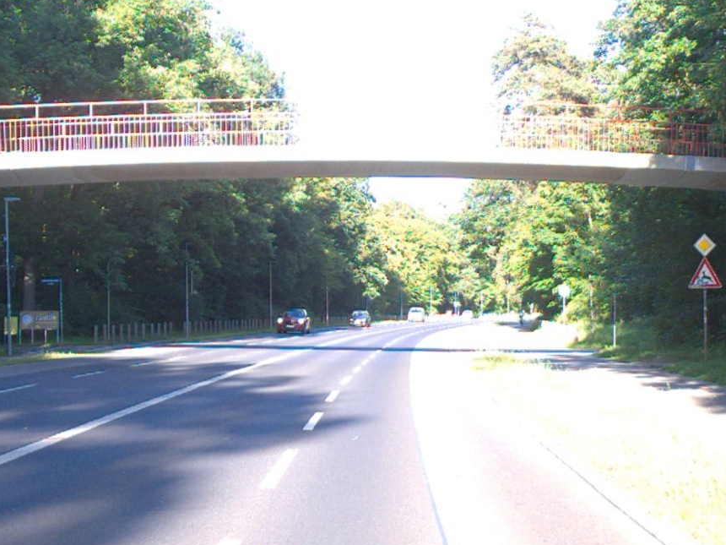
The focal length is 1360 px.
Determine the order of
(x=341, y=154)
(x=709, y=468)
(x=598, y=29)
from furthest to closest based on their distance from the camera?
(x=598, y=29), (x=341, y=154), (x=709, y=468)

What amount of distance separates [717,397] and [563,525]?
14.8 metres

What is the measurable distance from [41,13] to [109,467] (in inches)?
1802

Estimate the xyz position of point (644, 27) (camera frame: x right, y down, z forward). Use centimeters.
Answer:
(965, -798, 4662)

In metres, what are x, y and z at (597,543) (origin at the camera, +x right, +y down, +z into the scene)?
(1.59, 1.75, 9.17)

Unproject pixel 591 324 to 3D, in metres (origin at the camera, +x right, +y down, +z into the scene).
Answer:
(11.91, 2.56, 70.75)

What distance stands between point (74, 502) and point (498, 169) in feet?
98.3

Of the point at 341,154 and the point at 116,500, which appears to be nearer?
the point at 116,500

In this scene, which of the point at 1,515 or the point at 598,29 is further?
the point at 598,29

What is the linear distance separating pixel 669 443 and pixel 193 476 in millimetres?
5654

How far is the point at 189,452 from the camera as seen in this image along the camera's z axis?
14.9 m

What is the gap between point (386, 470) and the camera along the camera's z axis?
13478 mm

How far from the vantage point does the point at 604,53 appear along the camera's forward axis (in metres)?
50.9

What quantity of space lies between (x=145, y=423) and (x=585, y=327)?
51907mm

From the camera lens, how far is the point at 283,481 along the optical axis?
12576 mm

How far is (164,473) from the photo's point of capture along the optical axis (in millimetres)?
12949

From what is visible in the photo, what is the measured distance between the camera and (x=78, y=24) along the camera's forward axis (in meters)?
58.1

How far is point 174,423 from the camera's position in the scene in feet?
61.0

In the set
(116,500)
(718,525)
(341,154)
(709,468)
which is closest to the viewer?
(718,525)

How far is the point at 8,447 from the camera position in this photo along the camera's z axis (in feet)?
50.2

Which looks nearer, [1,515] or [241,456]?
[1,515]

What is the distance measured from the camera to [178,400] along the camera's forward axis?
2315cm

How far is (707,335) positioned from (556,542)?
37106 mm
